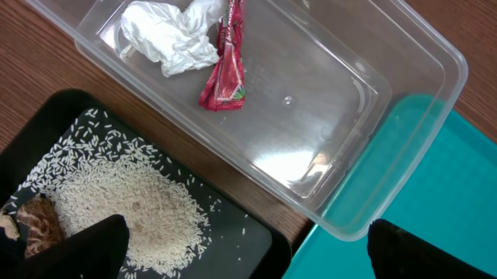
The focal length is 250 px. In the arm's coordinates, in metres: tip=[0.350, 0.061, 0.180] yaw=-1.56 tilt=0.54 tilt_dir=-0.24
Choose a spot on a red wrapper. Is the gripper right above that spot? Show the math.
Red wrapper: pixel (223, 93)
Spot straight below the gripper: (222, 182)
Gap right in the picture ≈ -0.003 m
Gap up in the picture ≈ 0.092 m
Picture right, in the arm's axes = (cos(yaw), sin(yaw)) = (cos(-1.56), sin(-1.56)) = (0.011, -1.000)
Picture up, in the arm's axes = (-sin(yaw), cos(yaw)) = (1.000, 0.011)
Move = gap right × picture right + gap up × picture up = -0.003 × (0.011, -1.000) + 0.092 × (1.000, 0.011) = (0.092, 0.004) m
Goal = tip + move = (0.350, 0.061) + (0.092, 0.004) = (0.442, 0.065) m
Length of the move = √(0.092² + 0.004²) = 0.092 m
Lined up (within 0.02 m)? 0.092 ≥ 0.02, so no
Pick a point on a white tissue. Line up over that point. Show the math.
White tissue: pixel (165, 32)
Spot straight below the gripper: (222, 182)
Gap right in the picture ≈ -0.058 m
Gap up in the picture ≈ 0.137 m
Picture right, in the arm's axes = (cos(yaw), sin(yaw)) = (cos(-1.56), sin(-1.56)) = (0.011, -1.000)
Picture up, in the arm's axes = (-sin(yaw), cos(yaw)) = (1.000, 0.011)
Move = gap right × picture right + gap up × picture up = -0.058 × (0.011, -1.000) + 0.137 × (1.000, 0.011) = (0.136, 0.060) m
Goal = tip + move = (0.350, 0.061) + (0.136, 0.060) = (0.486, 0.121) m
Length of the move = √(0.136² + 0.060²) = 0.149 m
Lined up already (within 0.02 m)? 0.149 ≥ 0.02, so no
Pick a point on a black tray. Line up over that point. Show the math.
Black tray: pixel (261, 247)
Spot straight below the gripper: (222, 182)
Gap right in the picture ≈ 0.043 m
Gap up in the picture ≈ -0.072 m
Picture right, in the arm's axes = (cos(yaw), sin(yaw)) = (cos(-1.56), sin(-1.56)) = (0.011, -1.000)
Picture up, in the arm's axes = (-sin(yaw), cos(yaw)) = (1.000, 0.011)
Move = gap right × picture right + gap up × picture up = 0.043 × (0.011, -1.000) + (-0.072) × (1.000, 0.011) = (-0.072, -0.044) m
Goal = tip + move = (0.350, 0.061) + (-0.072, -0.044) = (0.278, 0.017) m
Length of the move = √((-0.072)² + (-0.044)²) = 0.084 m
Lined up already (within 0.02 m)? 0.084 ≥ 0.02, so no
